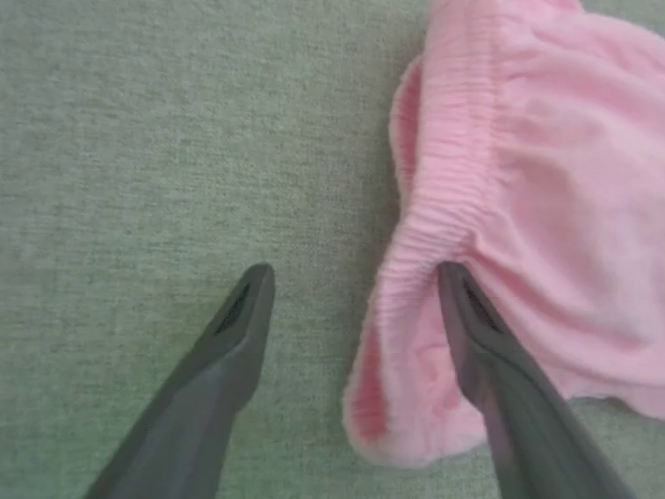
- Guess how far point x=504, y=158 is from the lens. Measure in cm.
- 10.2 cm.
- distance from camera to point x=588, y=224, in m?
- 0.099 m.
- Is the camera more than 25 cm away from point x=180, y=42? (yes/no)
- No.
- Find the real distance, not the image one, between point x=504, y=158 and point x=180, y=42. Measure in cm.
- 9.6 cm.
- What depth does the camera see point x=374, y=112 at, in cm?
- 13.5 cm.
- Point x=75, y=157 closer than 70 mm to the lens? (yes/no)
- No.
